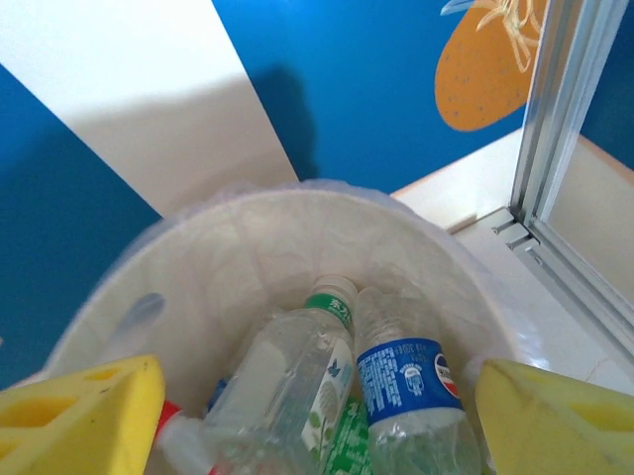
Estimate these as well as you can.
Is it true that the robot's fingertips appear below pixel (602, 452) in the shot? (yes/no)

No.

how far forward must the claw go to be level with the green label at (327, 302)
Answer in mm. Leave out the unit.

174

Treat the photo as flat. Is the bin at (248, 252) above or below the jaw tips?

Above.

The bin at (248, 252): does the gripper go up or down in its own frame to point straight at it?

down

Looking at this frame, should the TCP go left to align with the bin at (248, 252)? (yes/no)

Yes.

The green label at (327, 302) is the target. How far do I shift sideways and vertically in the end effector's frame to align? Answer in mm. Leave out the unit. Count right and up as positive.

[6, -105]

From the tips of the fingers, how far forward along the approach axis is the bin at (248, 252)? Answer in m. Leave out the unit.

0.193

